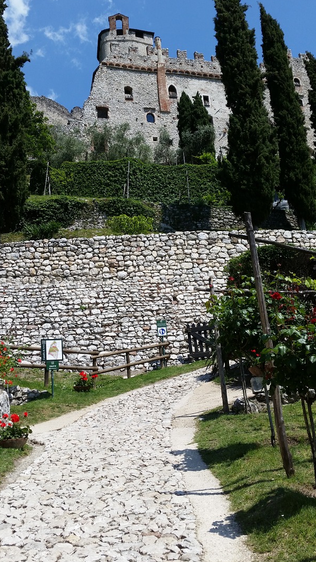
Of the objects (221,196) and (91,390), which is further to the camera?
(221,196)

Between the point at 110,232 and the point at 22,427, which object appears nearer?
the point at 22,427

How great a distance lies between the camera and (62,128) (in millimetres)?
37200

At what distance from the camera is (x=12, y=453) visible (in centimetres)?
707

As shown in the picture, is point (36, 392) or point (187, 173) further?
point (187, 173)

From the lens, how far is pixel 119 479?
5.76 metres

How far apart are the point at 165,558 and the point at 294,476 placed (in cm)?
177

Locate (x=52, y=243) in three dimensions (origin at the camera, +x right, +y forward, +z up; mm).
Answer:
(-3612, 16082, 1303)

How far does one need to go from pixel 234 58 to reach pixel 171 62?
25.2m

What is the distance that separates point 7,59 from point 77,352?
11584 mm

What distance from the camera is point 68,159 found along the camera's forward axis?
1276 inches

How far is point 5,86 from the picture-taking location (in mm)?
17158

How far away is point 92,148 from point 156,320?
23.7 m

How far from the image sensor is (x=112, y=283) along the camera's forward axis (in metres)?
15.7

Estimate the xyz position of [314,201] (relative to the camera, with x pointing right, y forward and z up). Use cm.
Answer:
(692, 2054, 353)

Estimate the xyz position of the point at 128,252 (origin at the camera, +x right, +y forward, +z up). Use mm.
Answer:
(-1025, 16161, 1004)

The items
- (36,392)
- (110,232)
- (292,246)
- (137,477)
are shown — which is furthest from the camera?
(110,232)

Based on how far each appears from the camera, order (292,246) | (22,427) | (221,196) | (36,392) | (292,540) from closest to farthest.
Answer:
(292,540) < (292,246) < (22,427) < (36,392) < (221,196)

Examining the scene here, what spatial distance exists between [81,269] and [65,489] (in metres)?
10.8

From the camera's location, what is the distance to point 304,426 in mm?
6478

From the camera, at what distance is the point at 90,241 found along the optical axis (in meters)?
16.2

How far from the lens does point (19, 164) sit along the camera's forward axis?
17043mm

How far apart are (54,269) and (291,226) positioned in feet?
38.0
